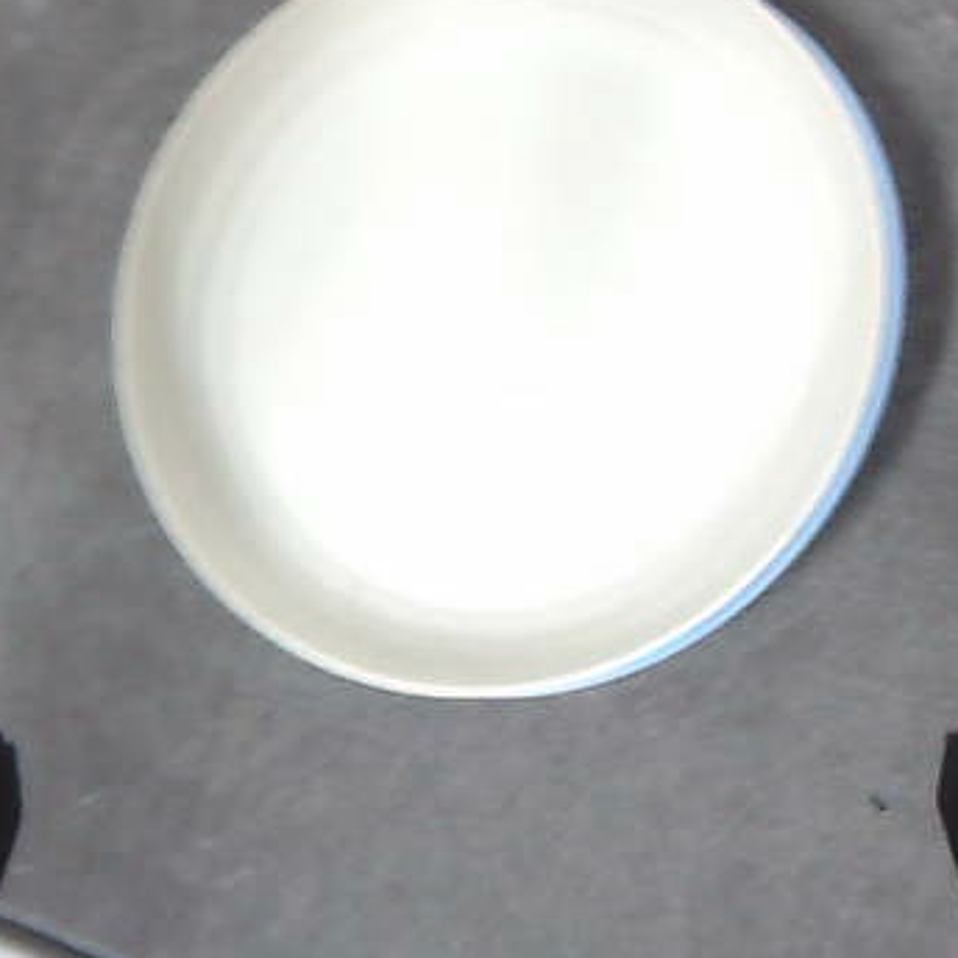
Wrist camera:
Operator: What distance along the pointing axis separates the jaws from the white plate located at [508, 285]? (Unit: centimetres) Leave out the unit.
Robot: 23.9
